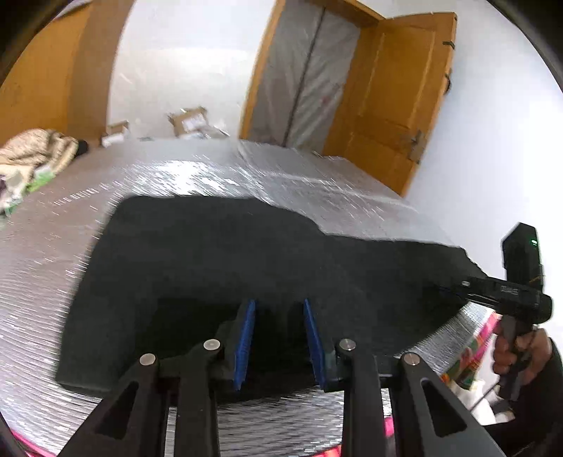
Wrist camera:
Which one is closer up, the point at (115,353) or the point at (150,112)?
point at (115,353)
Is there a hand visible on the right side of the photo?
Yes, a hand is visible there, holding a black device.
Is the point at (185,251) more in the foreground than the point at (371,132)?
yes
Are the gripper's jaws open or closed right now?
The gripper is open, with a gap between its two jaws.
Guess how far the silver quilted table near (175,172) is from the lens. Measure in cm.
33.6
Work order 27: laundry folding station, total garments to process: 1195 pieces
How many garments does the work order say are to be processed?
The work order lists 1195 pieces to process.
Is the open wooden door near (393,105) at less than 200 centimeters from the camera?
yes
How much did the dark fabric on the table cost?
Can't tell from a photo.
